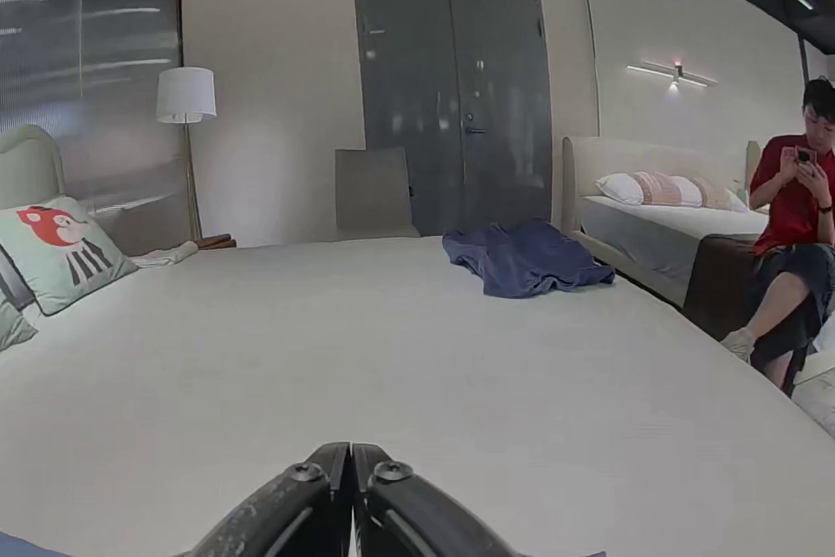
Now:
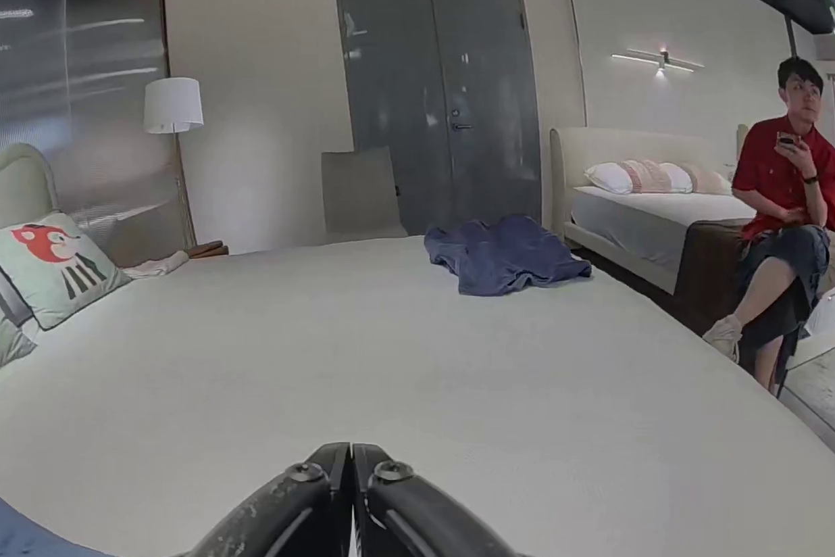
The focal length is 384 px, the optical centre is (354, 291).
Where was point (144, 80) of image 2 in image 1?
[158, 69]
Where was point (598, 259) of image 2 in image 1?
[612, 268]
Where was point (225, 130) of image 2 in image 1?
[237, 124]
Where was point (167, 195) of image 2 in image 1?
[175, 187]
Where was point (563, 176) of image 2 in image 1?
[574, 184]
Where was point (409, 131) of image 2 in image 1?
[422, 134]
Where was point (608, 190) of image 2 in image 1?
[619, 201]
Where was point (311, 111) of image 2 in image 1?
[325, 108]
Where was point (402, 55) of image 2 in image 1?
[418, 57]
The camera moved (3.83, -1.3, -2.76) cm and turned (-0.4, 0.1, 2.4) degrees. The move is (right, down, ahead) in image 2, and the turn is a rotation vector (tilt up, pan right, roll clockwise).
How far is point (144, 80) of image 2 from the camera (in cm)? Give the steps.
Match in image 1: (158, 69)
Lens distortion: too large to triangulate
Estimated depth ≈ 220.1 cm
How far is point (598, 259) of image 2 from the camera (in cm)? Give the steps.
Match in image 1: (612, 268)
Lens distortion: too large to triangulate
Estimated depth ≈ 222.0 cm
